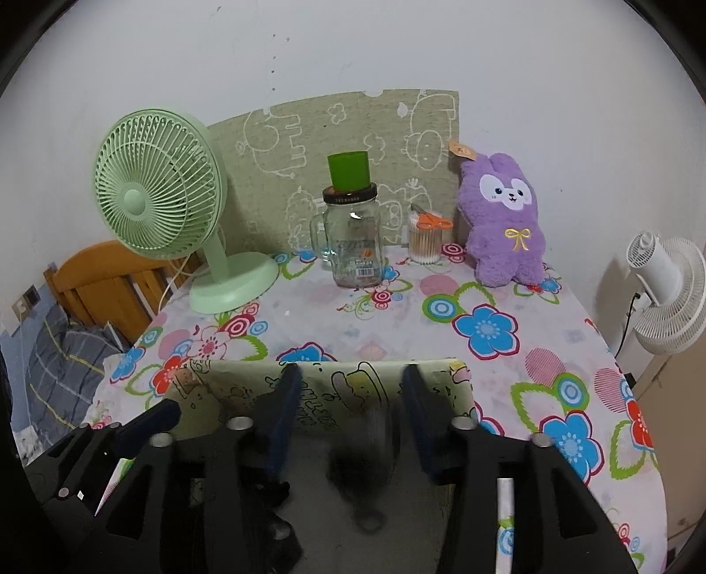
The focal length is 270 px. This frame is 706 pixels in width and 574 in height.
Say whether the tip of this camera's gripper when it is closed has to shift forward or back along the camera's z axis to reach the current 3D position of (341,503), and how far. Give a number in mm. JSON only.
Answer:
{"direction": "forward", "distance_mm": 31}

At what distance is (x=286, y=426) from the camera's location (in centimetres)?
8.6

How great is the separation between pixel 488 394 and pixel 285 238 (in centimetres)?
44.3

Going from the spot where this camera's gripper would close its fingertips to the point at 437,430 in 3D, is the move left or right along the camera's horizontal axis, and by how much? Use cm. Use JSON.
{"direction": "right", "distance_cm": 2.6}

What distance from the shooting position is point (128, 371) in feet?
0.98

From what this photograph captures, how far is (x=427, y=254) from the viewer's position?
420mm

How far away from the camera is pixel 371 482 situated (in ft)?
0.56

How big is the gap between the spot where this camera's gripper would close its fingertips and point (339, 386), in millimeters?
38

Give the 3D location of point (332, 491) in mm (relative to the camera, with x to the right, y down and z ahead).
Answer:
(-14, 142, 169)

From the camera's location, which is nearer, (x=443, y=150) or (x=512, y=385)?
(x=512, y=385)

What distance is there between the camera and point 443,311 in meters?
0.33

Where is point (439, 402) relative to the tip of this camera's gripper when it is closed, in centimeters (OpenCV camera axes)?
(3.1, -0.1, -4.0)

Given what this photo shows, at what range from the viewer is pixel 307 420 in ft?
0.61

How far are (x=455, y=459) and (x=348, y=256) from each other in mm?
315

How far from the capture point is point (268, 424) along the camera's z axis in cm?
8.0

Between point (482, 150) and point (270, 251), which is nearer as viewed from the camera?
point (482, 150)

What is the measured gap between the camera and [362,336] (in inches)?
12.48

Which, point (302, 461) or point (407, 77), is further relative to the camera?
point (407, 77)

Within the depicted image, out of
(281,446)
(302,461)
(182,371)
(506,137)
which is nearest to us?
(281,446)

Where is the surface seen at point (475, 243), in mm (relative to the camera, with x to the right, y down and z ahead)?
(181, -86, 360)

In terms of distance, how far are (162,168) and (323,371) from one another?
0.904 feet

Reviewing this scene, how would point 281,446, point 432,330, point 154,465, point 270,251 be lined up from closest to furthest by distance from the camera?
point 154,465, point 281,446, point 432,330, point 270,251

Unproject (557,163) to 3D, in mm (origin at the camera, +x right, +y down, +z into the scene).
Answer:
(395, -265, 354)

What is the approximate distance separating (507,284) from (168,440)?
42.2cm

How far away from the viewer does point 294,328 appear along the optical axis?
0.34m

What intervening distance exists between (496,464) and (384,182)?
0.45m

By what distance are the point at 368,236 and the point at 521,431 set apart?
289 mm
